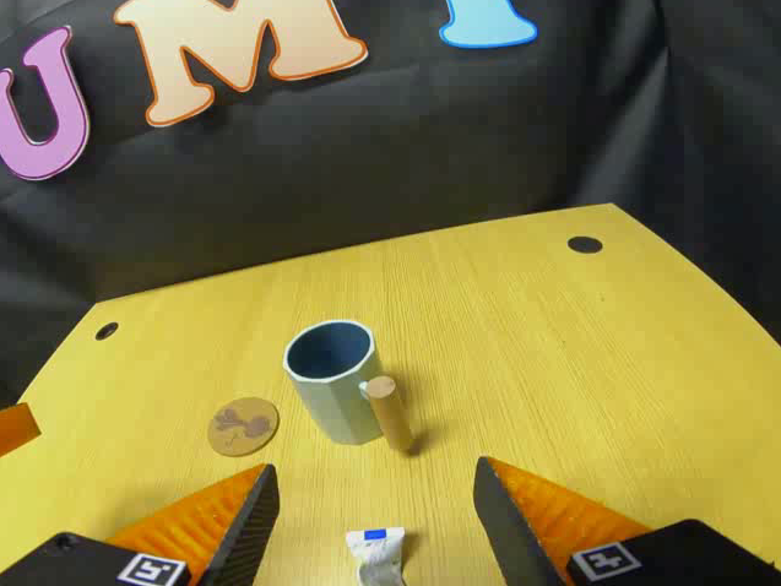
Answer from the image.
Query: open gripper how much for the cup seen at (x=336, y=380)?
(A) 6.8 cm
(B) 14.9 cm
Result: (A) 6.8 cm
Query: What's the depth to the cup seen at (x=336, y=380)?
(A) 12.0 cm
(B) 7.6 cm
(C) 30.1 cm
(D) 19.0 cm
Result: (C) 30.1 cm
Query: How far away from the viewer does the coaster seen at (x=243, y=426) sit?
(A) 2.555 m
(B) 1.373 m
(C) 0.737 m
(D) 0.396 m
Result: (D) 0.396 m
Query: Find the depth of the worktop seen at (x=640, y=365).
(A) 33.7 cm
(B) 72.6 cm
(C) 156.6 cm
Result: (A) 33.7 cm
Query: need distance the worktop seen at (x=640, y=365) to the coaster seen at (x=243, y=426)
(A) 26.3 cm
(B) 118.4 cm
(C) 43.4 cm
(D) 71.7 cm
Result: (C) 43.4 cm
